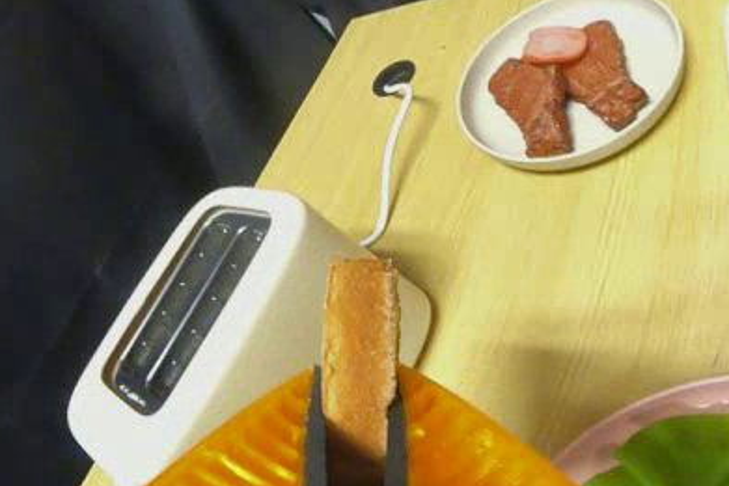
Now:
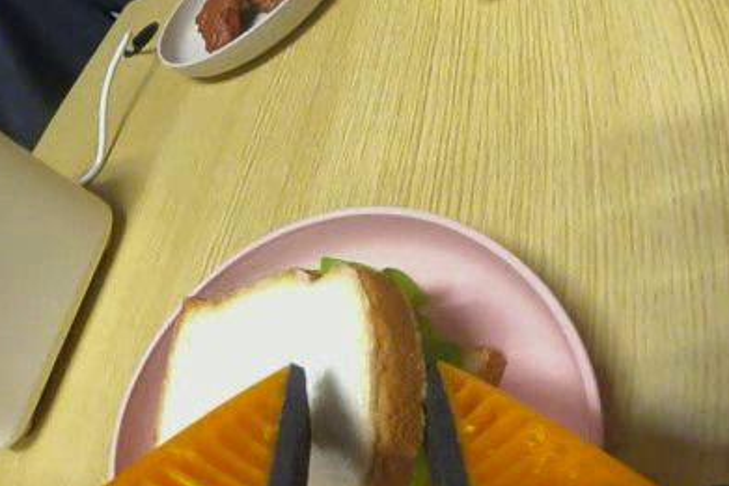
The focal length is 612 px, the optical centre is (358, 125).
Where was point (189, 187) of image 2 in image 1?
[524, 289]
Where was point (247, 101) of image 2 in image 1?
[582, 208]
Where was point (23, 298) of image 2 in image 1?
hidden
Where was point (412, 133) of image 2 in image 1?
out of view
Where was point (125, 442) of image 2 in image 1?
out of view
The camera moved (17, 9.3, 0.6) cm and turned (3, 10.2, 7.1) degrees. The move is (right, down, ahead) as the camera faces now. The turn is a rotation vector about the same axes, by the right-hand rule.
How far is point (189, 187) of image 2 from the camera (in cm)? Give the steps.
Same point in image 1: (524, 289)
Lens distortion: too large to triangulate
Depth by eye ≈ 39.0 cm
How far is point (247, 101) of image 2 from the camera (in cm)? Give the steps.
Same point in image 1: (582, 208)
Lens distortion: too large to triangulate
Depth by eye ≈ 42.0 cm
